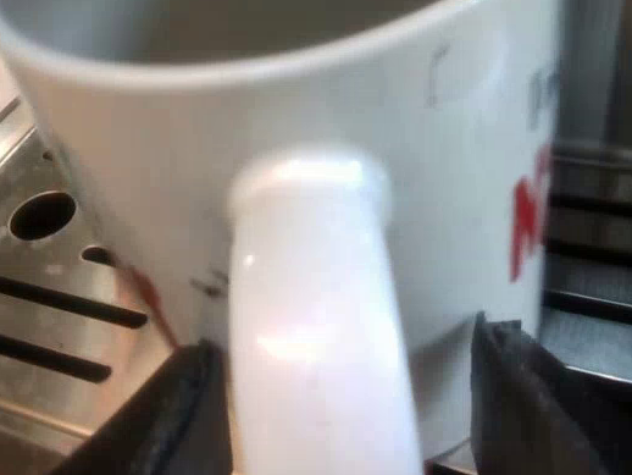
Q: Give me the depth of the spot at (x=121, y=393). Report lengths in meters. Just the number.
A: 0.168
Q: Give me the depth of the spot at (x=503, y=427). Report lengths in meters. Just the number.
A: 0.109
Q: Give me the depth of the spot at (x=597, y=281). Report lengths in meters. Just the number.
A: 0.169
Q: Give me the depth of the spot at (x=582, y=26). Report lengths in meters. Just the number.
A: 0.177
Q: Give me the depth of the spot at (x=82, y=471). Report lengths in meters. Just the number.
A: 0.082
